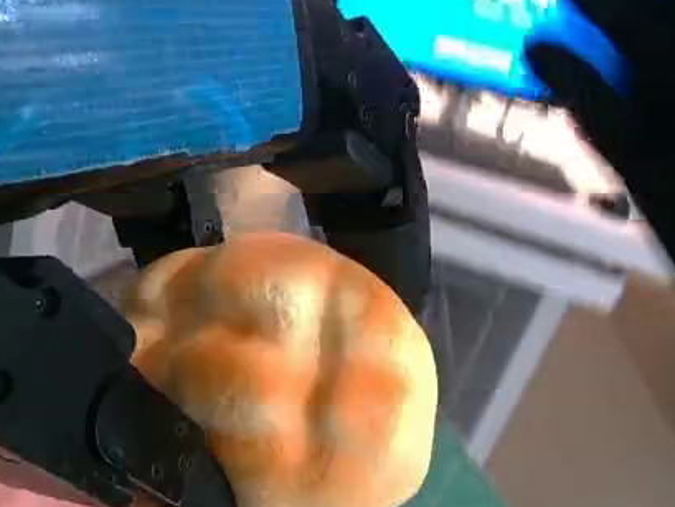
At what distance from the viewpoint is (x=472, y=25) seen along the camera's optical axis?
108.7 centimetres

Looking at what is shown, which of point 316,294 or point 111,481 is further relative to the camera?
point 316,294

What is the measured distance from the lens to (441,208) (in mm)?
1026

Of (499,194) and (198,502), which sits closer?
(198,502)

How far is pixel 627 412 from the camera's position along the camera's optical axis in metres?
2.118

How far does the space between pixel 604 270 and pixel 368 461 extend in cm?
103.6

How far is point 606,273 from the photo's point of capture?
1.056 meters

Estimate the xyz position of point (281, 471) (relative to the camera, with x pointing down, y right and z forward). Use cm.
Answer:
(3.9, -1.0, 11.4)

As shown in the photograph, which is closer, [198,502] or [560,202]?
[198,502]

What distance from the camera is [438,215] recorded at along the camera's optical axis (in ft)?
3.395

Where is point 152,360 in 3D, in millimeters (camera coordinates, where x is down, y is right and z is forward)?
(20, -35, 121)

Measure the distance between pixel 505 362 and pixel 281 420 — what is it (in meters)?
1.386

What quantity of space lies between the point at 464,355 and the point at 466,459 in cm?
106.4

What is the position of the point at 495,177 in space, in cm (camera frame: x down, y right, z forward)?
(-12.5, 26.0, 107.8)

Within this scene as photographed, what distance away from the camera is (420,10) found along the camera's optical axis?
3.559ft

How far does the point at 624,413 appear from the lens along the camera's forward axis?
2098 mm

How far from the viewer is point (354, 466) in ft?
0.376

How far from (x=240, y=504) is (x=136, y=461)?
3.1cm

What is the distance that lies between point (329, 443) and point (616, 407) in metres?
2.254

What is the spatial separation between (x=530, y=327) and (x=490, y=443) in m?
0.316

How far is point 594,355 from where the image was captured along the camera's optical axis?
7.917 feet

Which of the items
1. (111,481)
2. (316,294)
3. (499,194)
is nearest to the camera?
(111,481)

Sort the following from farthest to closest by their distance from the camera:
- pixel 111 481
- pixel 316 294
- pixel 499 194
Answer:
pixel 499 194
pixel 316 294
pixel 111 481
